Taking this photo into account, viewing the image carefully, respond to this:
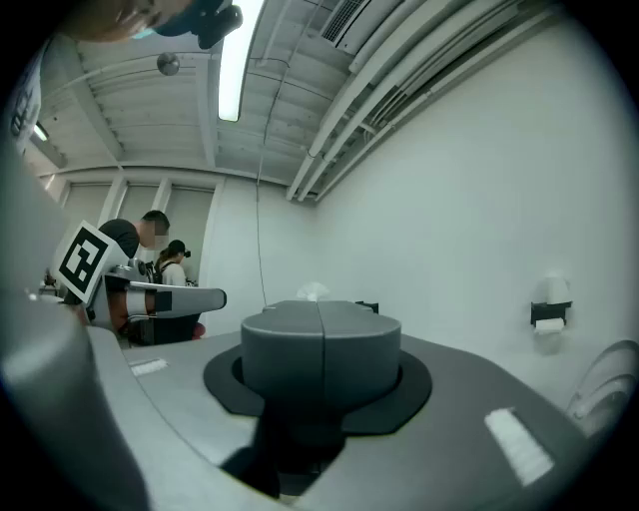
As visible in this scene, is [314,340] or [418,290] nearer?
[314,340]

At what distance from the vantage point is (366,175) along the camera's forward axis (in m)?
1.327

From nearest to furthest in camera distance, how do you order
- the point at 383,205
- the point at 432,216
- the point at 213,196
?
the point at 432,216 < the point at 383,205 < the point at 213,196

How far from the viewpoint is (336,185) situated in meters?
1.824

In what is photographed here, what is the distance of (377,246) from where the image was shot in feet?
3.822

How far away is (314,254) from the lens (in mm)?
2201

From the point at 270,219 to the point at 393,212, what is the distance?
161.2 centimetres

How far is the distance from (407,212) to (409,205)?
0.165 feet

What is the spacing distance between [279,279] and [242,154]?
175.0 centimetres

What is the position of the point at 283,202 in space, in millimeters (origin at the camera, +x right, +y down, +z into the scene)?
(-564, -717, 2173)

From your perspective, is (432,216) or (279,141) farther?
(279,141)

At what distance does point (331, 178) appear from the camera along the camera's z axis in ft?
6.403

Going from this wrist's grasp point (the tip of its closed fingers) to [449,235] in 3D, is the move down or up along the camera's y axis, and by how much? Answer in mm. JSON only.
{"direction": "up", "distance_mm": 133}

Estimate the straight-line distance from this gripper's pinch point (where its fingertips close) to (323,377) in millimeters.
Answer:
57

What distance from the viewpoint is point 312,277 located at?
210.8 cm

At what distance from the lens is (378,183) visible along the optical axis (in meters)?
1.189

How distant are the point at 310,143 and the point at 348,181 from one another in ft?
2.226

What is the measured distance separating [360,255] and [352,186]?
75.5 centimetres

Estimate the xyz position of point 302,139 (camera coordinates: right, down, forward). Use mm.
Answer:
(-217, -1299, 1530)

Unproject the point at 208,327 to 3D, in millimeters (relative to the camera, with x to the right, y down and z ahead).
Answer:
(-1342, 938, 1432)

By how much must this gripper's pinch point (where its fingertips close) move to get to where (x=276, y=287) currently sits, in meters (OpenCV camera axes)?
(-0.573, 0.449, 1.780)

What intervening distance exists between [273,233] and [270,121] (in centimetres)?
136.0

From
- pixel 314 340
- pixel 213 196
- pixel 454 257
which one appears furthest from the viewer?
pixel 213 196

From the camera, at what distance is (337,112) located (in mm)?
921

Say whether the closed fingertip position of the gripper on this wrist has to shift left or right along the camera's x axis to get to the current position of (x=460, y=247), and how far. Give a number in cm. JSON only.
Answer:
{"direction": "right", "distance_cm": 74.0}

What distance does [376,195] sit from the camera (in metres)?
1.207

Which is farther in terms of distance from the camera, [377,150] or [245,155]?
[245,155]
